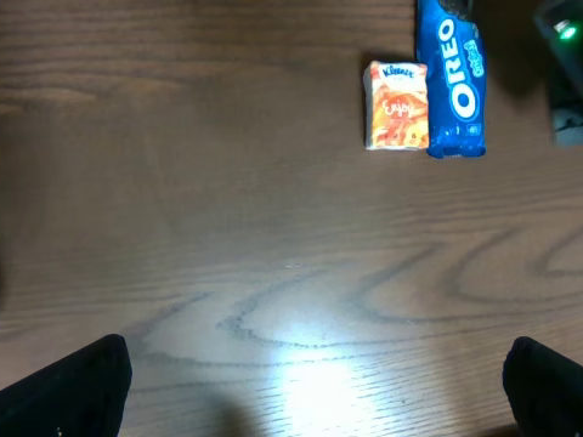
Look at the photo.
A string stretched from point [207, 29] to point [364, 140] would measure 17.0 cm.
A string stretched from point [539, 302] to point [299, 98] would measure 31.7 cm.
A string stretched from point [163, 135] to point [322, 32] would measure 17.0 cm.
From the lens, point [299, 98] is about 35.7 cm away.
